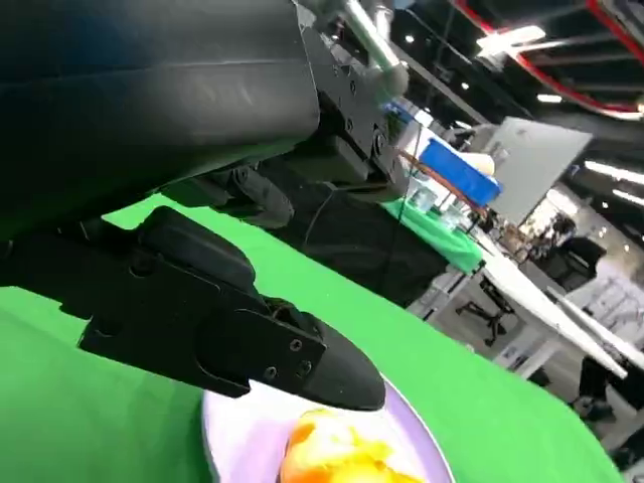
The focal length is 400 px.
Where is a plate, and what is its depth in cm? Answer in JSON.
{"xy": [247, 430], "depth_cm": 24.4}
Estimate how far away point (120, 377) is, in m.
0.23
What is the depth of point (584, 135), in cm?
123.9
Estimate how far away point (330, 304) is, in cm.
47.7
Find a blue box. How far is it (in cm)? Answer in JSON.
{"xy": [473, 183], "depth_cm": 109.5}
